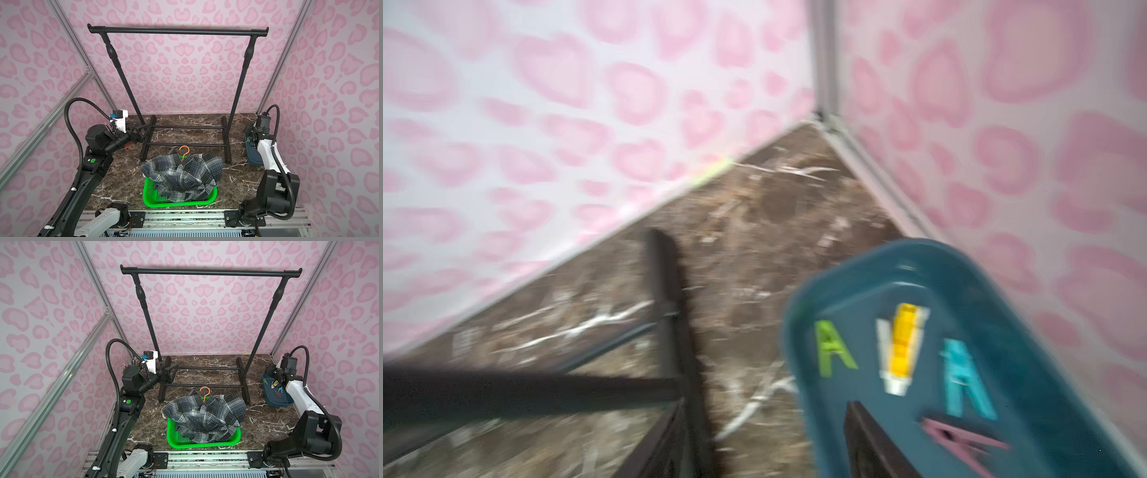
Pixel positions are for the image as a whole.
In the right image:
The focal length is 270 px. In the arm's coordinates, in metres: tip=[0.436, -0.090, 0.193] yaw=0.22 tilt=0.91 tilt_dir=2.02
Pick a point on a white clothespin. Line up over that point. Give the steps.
White clothespin: at (895, 383)
Spot straight below the gripper: (817, 377)
Offset right in the image ≈ 0.067 m
Offset up in the image ≈ -0.003 m
Image right, in the arm's axes = (cos(yaw), sin(yaw)) = (cos(0.22), sin(0.22)) = (0.976, 0.218)
Image up, in the arm's axes = (-sin(yaw), cos(yaw)) = (-0.218, 0.976)
Move = offset right · image right + offset up · image up = 0.067 · (0.976, 0.218) + (-0.003) · (-0.218, 0.976) = (0.066, 0.012) m
New position = tip + move = (0.436, -0.090) + (0.066, 0.012) = (0.502, -0.078) m
Distance to move = √(0.066² + 0.012²) = 0.067 m
Lined up before moving (within 0.02 m)? 0.067 ≥ 0.02, so no
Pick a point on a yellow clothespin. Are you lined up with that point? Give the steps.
Yellow clothespin: at (903, 343)
Spot straight below the gripper: (817, 377)
Offset right in the image ≈ 0.077 m
Offset up in the image ≈ 0.026 m
Image right, in the arm's axes = (cos(yaw), sin(yaw)) = (cos(0.22), sin(0.22)) = (0.976, 0.218)
Image up, in the arm's axes = (-sin(yaw), cos(yaw)) = (-0.218, 0.976)
Move = offset right · image right + offset up · image up = 0.077 · (0.976, 0.218) + 0.026 · (-0.218, 0.976) = (0.069, 0.042) m
New position = tip + move = (0.436, -0.090) + (0.069, 0.042) = (0.505, -0.048) m
Distance to move = √(0.069² + 0.042²) = 0.081 m
Lined up (within 0.02 m)? 0.081 ≥ 0.02, so no
